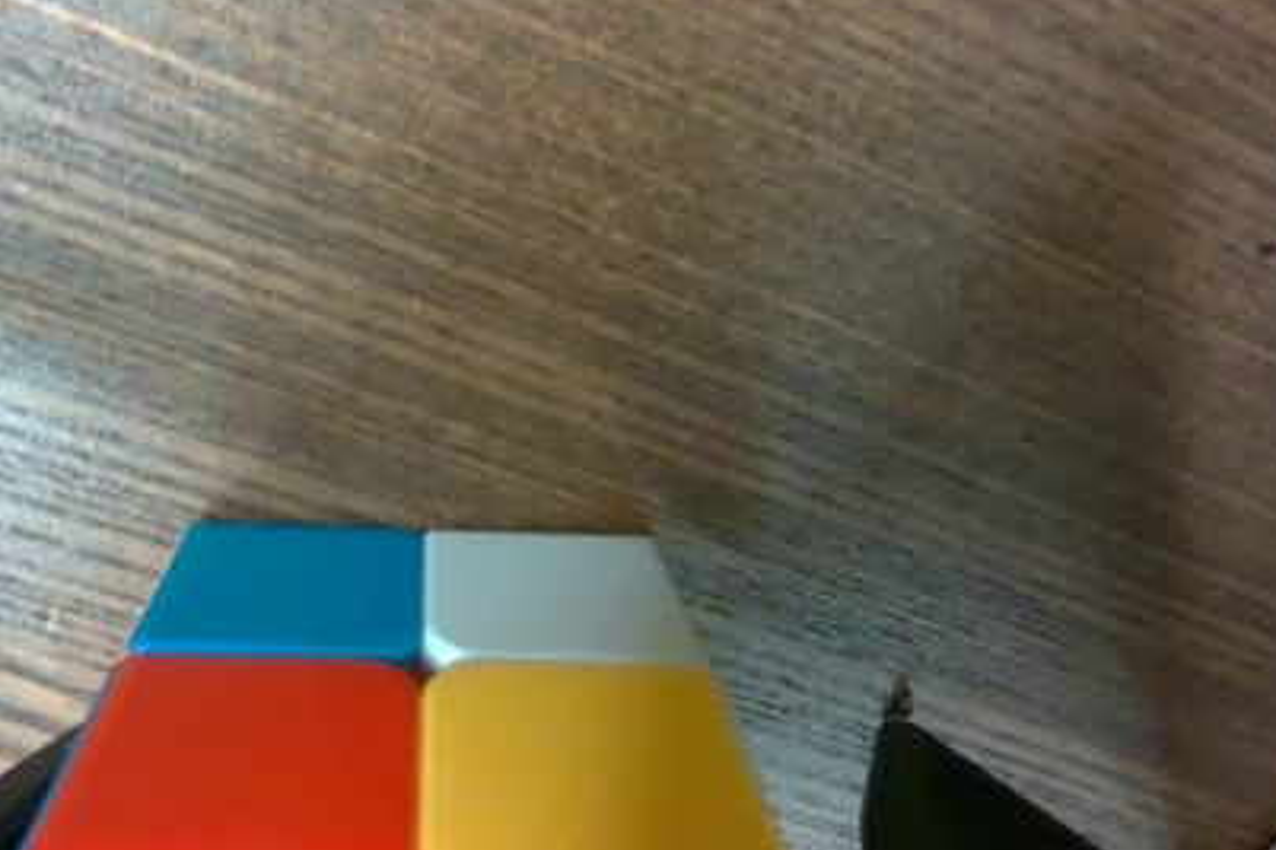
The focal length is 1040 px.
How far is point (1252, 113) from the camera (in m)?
0.099
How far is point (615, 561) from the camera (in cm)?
10.3
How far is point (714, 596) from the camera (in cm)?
11.3
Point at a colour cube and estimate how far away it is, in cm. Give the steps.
Location: (412, 781)
Opposite edges: (74, 749), (736, 749)
Span in pixels = 736 - 74 = 662 px
Real span ≈ 4.8 cm
Depth = focal length × real span / span in pixels = 1040 × 4.8 / 662 = 7.5 cm
